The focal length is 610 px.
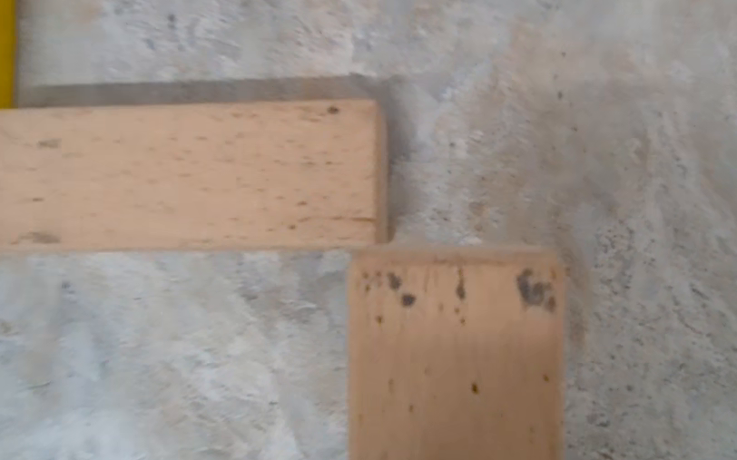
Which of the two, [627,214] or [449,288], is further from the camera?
[627,214]

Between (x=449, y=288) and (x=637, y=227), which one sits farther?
(x=637, y=227)

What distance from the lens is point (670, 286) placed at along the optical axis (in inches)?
5.30

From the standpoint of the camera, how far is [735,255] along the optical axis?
13.2 cm

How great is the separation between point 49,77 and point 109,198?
0.043 m

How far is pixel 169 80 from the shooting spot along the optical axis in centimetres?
15.8

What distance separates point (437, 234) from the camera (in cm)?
14.4

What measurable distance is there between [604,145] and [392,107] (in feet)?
0.169

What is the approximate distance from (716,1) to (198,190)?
0.416 ft

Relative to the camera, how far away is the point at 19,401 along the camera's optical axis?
16.1 centimetres

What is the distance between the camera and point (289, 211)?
0.135m

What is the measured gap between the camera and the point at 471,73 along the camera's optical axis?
14.5 cm

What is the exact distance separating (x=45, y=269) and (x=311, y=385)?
71 millimetres

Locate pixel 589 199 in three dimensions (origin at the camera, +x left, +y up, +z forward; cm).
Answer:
(-5.3, 0.7, 13.9)

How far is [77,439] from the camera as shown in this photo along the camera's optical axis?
158 mm

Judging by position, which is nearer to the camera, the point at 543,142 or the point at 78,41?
the point at 543,142

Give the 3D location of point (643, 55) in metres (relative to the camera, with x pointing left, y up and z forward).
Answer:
(-0.066, 0.039, 0.138)
